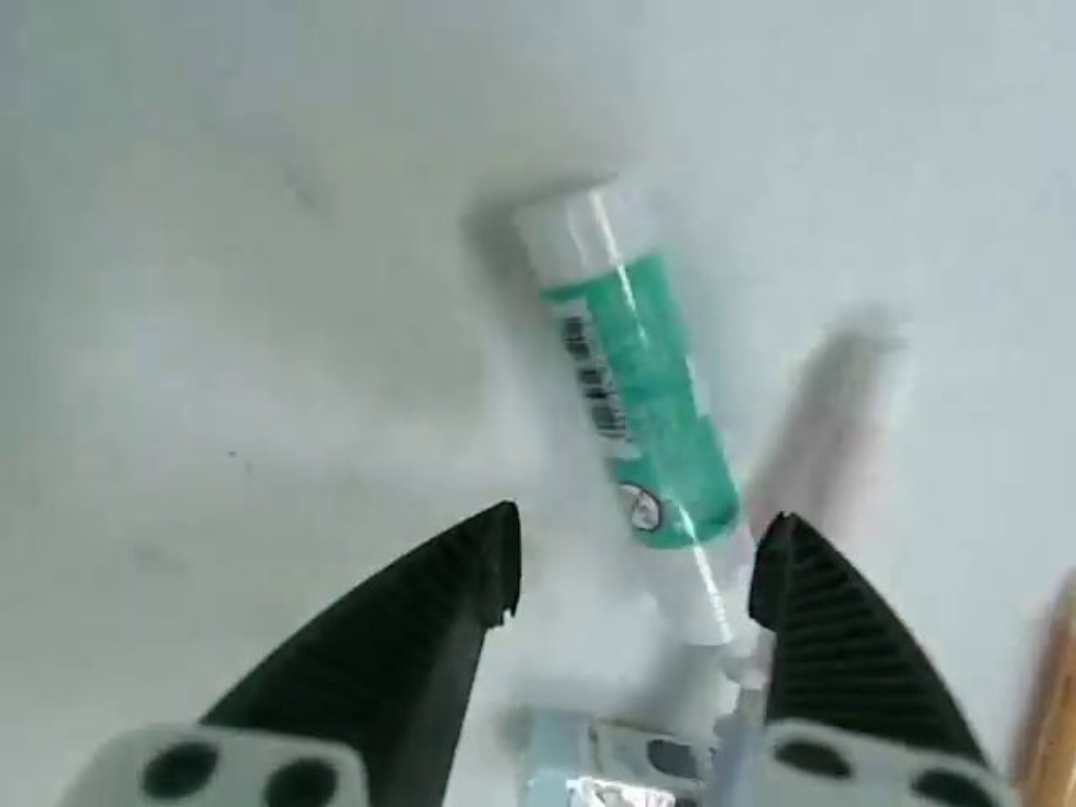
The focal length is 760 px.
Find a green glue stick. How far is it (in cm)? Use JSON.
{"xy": [592, 239], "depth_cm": 13.2}
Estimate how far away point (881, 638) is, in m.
0.096
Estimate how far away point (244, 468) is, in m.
0.151
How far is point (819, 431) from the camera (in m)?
0.157
